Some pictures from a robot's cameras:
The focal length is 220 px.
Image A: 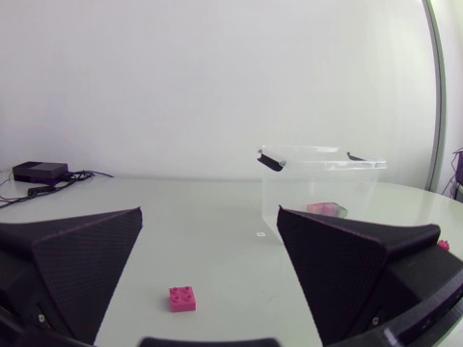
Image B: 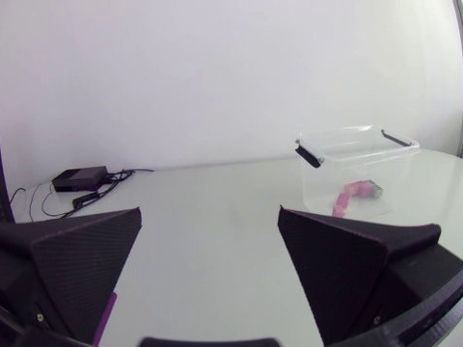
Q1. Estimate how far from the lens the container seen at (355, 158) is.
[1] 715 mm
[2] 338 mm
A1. 2

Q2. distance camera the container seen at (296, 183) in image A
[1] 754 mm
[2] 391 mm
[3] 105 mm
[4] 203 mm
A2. 2

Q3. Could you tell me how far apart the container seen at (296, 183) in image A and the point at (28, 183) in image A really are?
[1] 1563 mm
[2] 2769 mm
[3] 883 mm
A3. 3

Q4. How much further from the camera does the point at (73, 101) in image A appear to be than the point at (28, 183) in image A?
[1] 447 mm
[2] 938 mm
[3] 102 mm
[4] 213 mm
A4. 3

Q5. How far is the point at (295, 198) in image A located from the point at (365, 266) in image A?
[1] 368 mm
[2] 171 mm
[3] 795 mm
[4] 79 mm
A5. 1

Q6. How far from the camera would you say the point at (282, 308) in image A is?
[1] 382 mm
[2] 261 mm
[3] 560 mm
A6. 2

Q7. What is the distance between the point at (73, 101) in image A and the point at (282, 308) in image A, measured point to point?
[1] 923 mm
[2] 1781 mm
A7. 1

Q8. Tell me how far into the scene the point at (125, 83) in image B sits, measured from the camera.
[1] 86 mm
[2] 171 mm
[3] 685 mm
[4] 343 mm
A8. 3

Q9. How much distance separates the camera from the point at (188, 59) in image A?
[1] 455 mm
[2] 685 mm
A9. 2

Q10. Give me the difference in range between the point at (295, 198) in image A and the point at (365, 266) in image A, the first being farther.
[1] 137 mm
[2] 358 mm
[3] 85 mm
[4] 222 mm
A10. 2

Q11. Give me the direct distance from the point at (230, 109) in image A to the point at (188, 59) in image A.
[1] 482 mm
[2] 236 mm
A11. 2

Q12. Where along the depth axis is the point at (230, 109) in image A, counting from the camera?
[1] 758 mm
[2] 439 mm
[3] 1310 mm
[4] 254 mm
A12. 1

